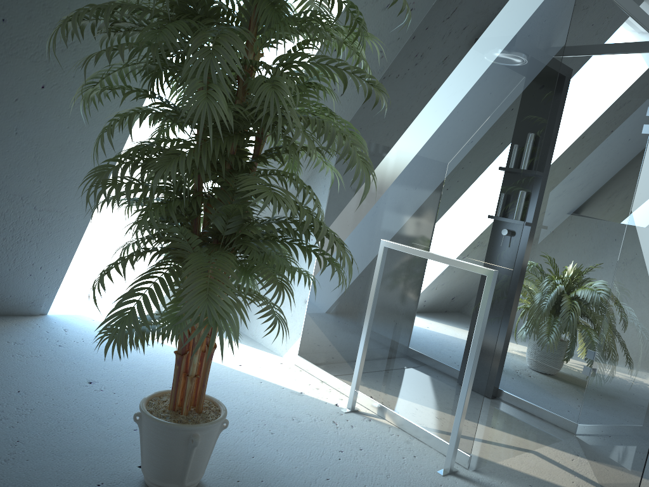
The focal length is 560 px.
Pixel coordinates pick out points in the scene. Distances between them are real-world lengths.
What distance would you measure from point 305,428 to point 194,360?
2.91 feet

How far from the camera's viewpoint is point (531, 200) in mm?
3280

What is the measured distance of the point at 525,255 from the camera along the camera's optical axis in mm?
3296

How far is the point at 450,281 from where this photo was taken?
8.28ft

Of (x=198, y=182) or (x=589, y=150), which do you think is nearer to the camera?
(x=198, y=182)

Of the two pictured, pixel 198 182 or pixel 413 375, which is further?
pixel 413 375

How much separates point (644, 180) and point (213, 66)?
235 centimetres

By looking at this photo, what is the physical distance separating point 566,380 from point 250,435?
1.83 meters

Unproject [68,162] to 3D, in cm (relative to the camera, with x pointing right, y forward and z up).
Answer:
(-117, 257, 37)

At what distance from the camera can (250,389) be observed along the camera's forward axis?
110 inches

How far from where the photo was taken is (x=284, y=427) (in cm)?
245

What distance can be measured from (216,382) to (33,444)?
98cm

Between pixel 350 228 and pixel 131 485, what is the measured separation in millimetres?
1680

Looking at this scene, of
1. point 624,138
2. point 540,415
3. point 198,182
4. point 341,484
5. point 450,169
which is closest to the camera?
point 198,182

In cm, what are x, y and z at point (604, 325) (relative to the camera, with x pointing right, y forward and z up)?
(147, 294, -43)

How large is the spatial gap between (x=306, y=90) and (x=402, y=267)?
1.19 metres

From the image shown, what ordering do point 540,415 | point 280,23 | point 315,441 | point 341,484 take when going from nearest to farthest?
1. point 280,23
2. point 341,484
3. point 315,441
4. point 540,415

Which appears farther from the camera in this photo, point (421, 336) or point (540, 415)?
point (540, 415)

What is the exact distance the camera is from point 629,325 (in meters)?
2.56

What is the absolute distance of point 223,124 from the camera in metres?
1.66

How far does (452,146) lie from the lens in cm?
257

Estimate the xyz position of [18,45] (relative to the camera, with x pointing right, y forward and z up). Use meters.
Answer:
(-1.14, 2.09, 0.73)

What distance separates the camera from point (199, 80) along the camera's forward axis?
1.38 m
